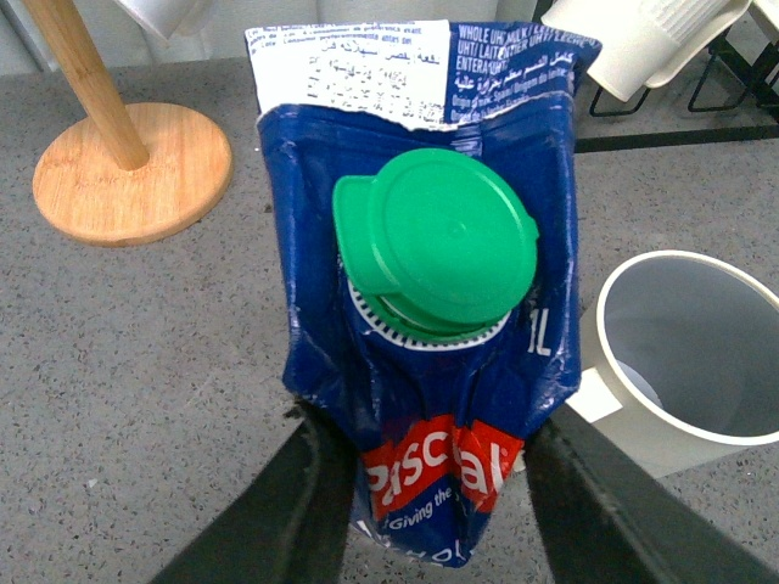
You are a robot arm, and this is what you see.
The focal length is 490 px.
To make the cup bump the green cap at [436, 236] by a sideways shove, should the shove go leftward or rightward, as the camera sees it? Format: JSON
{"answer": "leftward"}
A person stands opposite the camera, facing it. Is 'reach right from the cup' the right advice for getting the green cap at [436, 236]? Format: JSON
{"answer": "yes"}
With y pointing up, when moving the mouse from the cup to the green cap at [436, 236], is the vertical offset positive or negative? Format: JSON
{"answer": "positive"}
